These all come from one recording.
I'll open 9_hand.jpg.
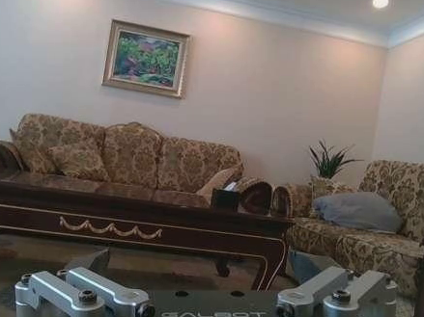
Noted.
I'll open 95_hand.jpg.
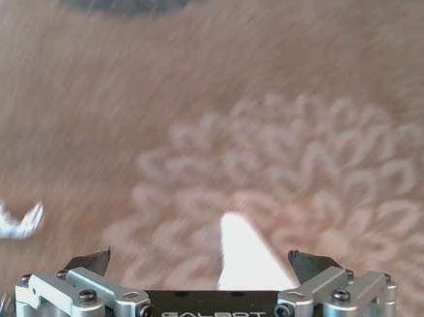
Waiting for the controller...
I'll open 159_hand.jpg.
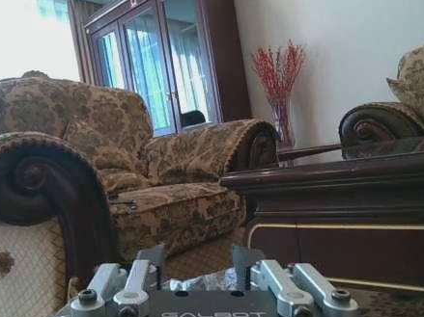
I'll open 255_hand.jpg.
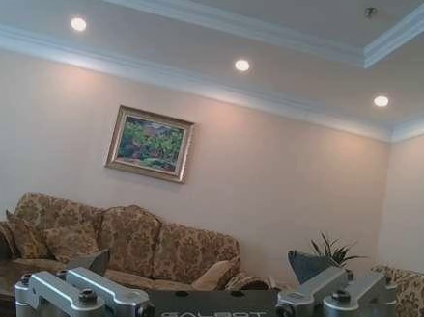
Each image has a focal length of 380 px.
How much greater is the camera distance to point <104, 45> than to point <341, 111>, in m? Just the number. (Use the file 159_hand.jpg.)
0.97
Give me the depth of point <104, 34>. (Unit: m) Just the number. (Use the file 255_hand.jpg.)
3.30
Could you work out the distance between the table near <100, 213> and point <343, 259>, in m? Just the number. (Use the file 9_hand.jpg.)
1.19
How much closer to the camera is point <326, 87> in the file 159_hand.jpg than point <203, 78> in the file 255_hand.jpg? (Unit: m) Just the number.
1.20
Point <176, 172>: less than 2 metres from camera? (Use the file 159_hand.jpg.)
yes
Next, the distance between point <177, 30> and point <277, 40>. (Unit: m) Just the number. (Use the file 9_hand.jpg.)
1.01
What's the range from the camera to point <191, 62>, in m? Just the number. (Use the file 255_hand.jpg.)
3.55
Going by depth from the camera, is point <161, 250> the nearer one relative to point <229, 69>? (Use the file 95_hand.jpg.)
yes
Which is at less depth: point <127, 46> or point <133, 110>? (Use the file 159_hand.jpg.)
point <133, 110>
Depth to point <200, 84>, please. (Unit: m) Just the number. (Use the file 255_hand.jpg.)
3.81
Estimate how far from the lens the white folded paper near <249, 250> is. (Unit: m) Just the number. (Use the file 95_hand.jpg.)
0.36
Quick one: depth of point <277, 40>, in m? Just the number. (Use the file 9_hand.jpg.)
3.86
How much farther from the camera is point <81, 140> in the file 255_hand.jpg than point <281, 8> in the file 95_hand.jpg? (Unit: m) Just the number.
2.84
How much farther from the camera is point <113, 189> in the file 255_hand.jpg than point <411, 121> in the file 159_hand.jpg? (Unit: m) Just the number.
1.90
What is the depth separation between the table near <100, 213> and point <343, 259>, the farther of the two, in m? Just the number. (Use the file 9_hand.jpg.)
0.33
